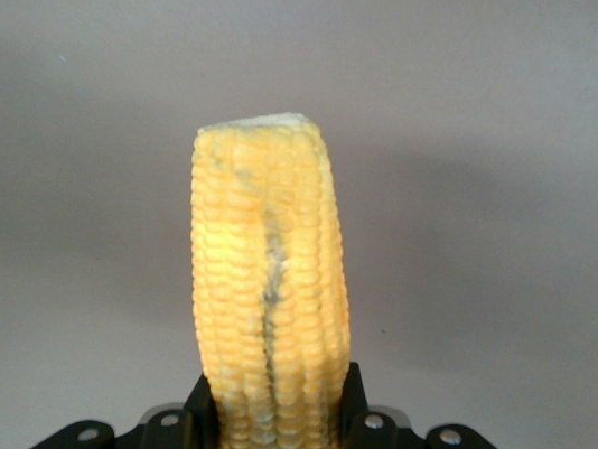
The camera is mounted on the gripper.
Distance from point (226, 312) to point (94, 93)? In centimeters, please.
Approx. 22.2 cm.
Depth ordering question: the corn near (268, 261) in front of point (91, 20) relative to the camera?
Yep.
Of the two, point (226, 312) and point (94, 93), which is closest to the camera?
Point (226, 312).
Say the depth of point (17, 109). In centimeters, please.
Approx. 28.3 cm.
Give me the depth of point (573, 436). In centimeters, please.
Approx. 36.5 cm.
